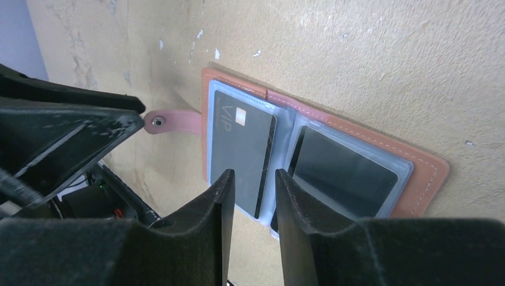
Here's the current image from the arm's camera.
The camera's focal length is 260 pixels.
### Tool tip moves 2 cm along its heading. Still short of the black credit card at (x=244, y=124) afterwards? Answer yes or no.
Yes

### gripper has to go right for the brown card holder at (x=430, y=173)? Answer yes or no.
Yes

